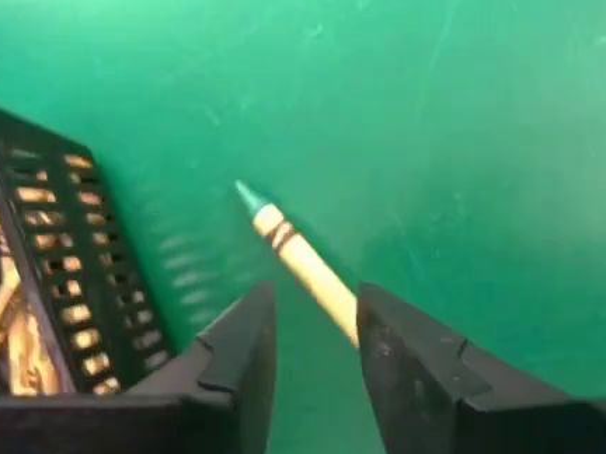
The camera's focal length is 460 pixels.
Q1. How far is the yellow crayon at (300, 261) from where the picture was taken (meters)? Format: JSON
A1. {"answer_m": 0.131}

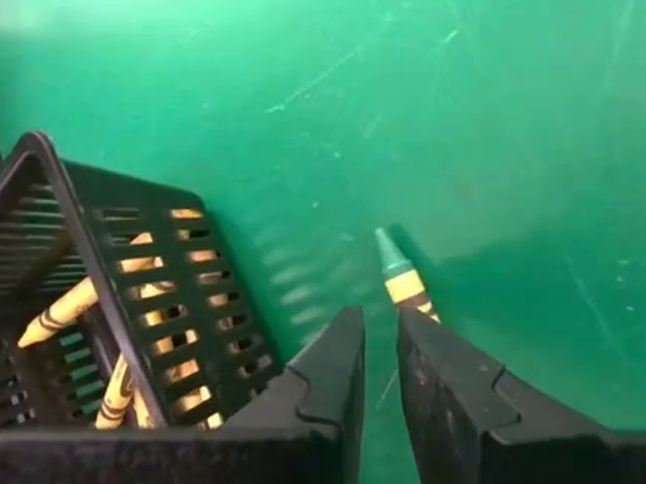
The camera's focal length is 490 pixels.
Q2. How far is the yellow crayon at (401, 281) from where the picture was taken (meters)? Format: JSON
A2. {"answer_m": 0.118}

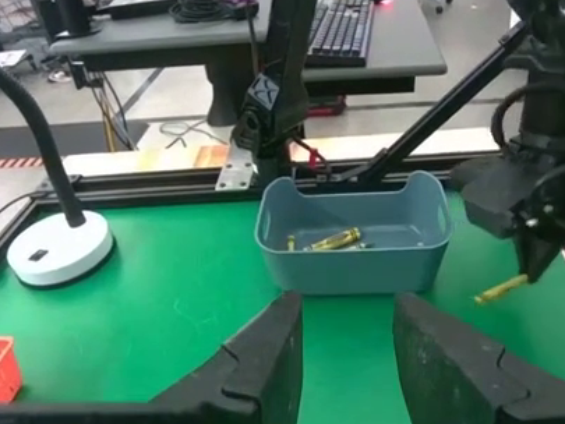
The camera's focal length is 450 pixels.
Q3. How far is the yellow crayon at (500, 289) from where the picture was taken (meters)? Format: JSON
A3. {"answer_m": 0.454}

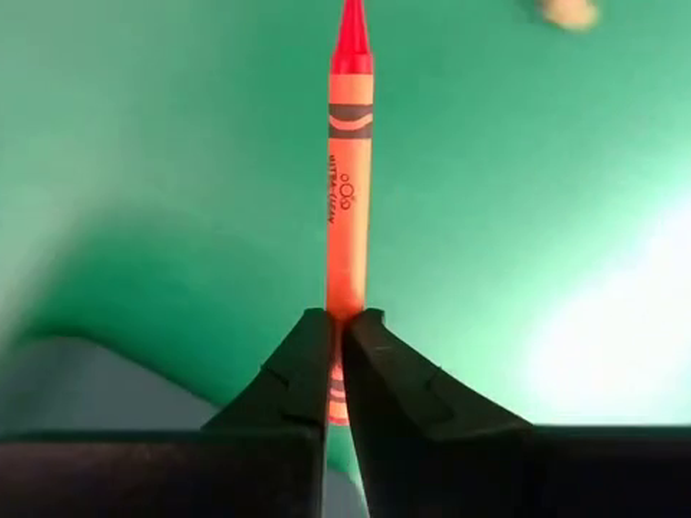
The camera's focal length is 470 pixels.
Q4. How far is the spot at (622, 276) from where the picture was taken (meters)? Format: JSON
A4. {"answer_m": 0.196}

